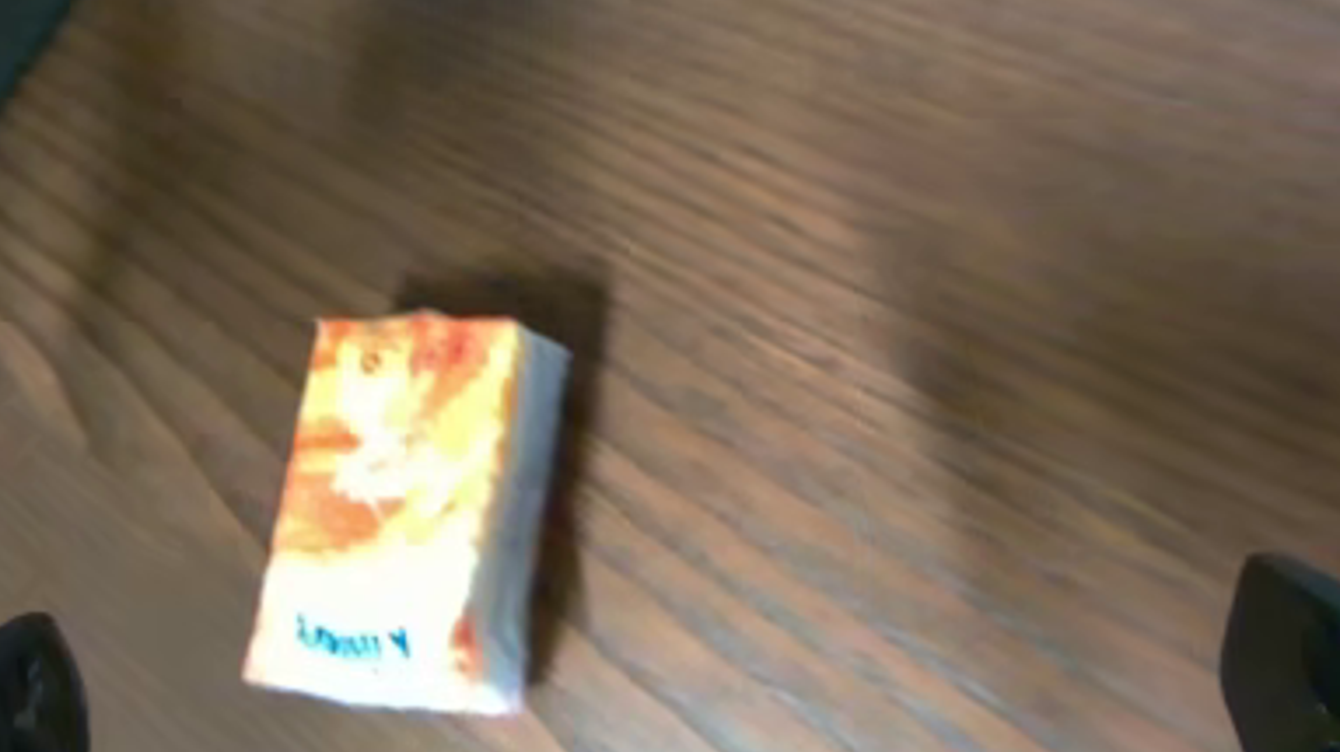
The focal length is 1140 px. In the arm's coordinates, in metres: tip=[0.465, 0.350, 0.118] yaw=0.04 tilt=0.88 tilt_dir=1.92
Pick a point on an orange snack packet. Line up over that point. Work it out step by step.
Orange snack packet: pixel (393, 610)
Spot straight below the gripper: (863, 725)
Gap right in the picture ≈ -0.077 m
Gap up in the picture ≈ 0.019 m
Picture right, in the arm's axes = (cos(yaw), sin(yaw)) = (cos(0.04), sin(0.04)) = (0.999, 0.040)
Picture up, in the arm's axes = (-sin(yaw), cos(yaw)) = (-0.040, 0.999)
Move = gap right × picture right + gap up × picture up = -0.077 × (0.999, 0.040) + 0.019 × (-0.040, 0.999) = (-0.078, 0.016) m
New position = tip + move = (0.465, 0.350) + (-0.078, 0.016) = (0.387, 0.366) m
Distance to move = √((-0.078)² + 0.016²) = 0.080 m
Already lined up (within 0.02 m)? 0.080 ≥ 0.02, so no
